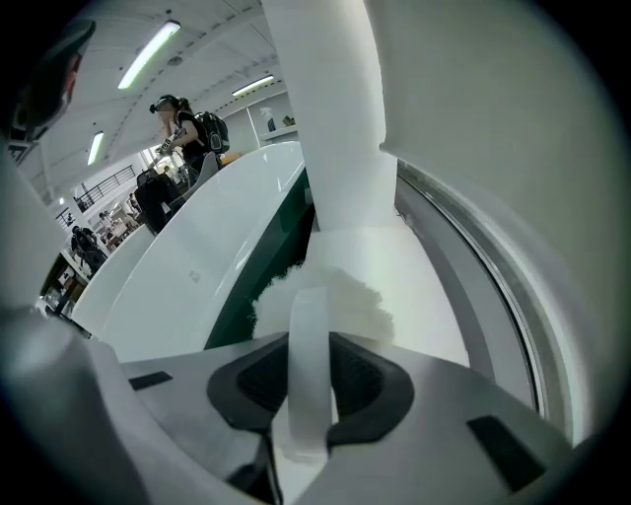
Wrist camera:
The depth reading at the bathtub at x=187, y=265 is 55.0 centimetres.
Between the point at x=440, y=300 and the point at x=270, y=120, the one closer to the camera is the point at x=440, y=300.
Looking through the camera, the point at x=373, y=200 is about 32.2 centimetres away.
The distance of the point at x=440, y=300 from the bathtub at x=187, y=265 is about 84.9 centimetres.
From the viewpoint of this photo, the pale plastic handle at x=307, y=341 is 9.6 centimetres away.
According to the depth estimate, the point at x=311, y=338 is 9.7 centimetres from the camera.
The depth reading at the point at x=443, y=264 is 21.4 centimetres.
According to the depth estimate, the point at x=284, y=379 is 8.5 centimetres from the camera.
